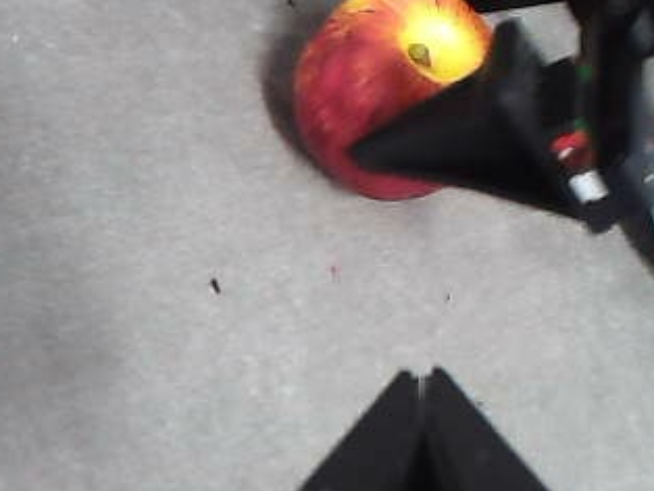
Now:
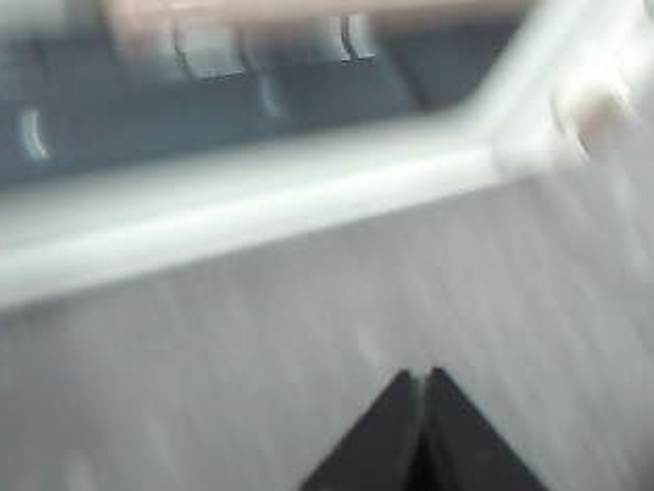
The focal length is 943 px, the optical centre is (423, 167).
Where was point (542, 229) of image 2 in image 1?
out of view
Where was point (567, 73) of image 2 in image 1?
out of view
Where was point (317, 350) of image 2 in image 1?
out of view
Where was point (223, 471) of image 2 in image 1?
out of view
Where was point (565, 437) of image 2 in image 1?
[535, 28]
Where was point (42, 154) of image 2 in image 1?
out of view
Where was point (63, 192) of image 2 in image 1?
out of view
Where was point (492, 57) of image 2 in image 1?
out of view
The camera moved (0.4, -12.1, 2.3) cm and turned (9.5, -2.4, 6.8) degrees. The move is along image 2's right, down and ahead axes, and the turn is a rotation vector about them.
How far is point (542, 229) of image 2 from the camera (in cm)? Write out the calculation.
In image 1: out of view, so can't triangulate
Estimated depth ≈ 49.8 cm
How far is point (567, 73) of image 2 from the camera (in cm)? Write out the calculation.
In image 1: out of view, so can't triangulate
Estimated depth ≈ 41.6 cm
